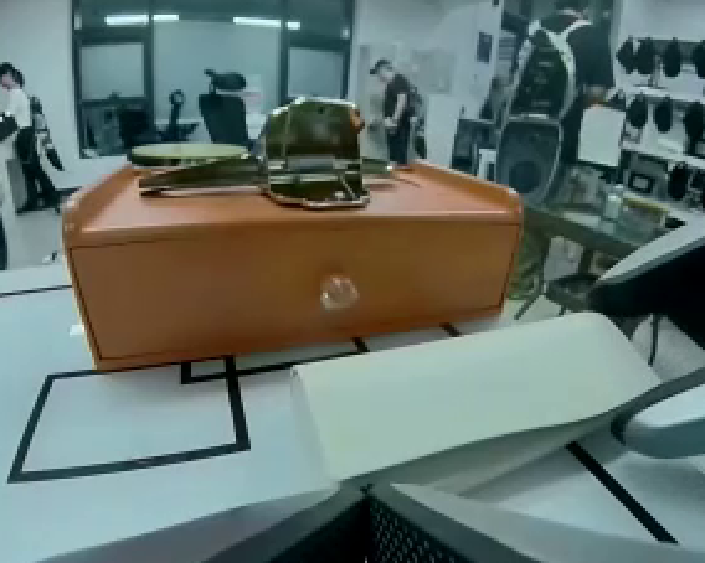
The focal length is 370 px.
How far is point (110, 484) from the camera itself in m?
0.111

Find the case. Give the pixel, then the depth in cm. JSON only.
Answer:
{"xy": [482, 390], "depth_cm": 13.1}

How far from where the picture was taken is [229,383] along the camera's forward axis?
0.550 ft

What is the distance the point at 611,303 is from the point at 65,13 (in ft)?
17.710

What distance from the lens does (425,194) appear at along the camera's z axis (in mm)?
243

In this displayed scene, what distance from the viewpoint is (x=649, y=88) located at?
6.585 feet

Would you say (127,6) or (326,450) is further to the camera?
(127,6)

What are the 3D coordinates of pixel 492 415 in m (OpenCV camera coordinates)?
(0.049, 0.047, 0.121)

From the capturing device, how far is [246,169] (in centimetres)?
20.9

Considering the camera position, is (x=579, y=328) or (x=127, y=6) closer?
(x=579, y=328)

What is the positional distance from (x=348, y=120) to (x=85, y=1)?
208.24 inches

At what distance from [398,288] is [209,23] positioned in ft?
16.731

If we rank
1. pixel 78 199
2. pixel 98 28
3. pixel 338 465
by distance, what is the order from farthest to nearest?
1. pixel 98 28
2. pixel 78 199
3. pixel 338 465

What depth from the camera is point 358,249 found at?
0.602 feet

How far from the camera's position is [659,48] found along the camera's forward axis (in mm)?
1866

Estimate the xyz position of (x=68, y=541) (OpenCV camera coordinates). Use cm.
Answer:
(-9.3, 8.3, 8.9)

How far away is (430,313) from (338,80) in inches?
205.61

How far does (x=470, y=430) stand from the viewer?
115 millimetres
